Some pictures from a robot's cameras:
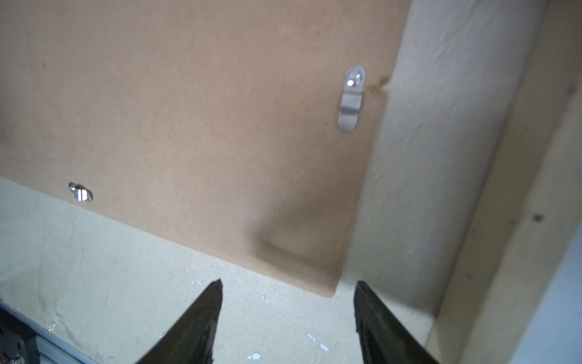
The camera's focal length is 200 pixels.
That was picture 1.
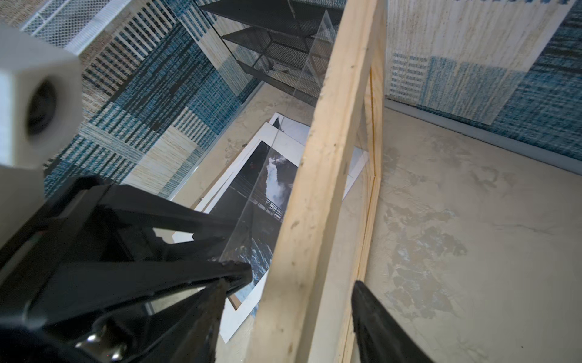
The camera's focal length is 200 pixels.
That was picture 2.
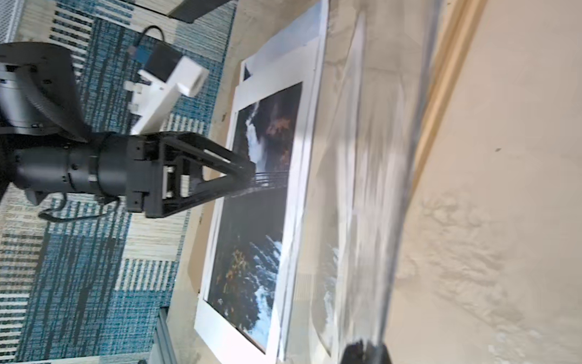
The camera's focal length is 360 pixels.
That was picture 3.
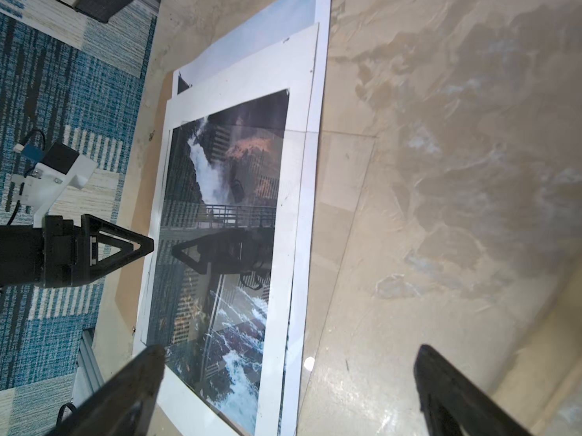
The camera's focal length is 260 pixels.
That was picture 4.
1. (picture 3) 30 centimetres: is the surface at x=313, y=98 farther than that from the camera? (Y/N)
Y
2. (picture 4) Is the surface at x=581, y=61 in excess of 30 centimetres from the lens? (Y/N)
N
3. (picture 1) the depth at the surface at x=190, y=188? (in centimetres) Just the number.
11.9
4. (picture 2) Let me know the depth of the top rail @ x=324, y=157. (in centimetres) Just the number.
9.6
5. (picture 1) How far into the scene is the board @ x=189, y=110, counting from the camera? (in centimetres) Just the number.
10.7
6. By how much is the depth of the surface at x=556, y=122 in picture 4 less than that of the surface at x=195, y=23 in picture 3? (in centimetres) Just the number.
76.7
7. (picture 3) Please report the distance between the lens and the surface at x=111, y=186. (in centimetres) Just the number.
37.8
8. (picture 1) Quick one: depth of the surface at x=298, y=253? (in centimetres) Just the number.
11.2
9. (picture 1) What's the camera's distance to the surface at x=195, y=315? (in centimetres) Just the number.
7.2
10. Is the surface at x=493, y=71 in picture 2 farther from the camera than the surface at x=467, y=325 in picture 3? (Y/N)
Y
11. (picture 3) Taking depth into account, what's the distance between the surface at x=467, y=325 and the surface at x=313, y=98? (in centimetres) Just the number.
29.2
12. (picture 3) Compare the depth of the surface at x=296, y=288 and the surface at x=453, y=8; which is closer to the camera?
surface at x=453, y=8
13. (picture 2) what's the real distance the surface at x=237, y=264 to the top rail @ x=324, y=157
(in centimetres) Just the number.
6.9
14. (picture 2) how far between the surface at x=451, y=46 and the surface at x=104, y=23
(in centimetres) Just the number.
61.5
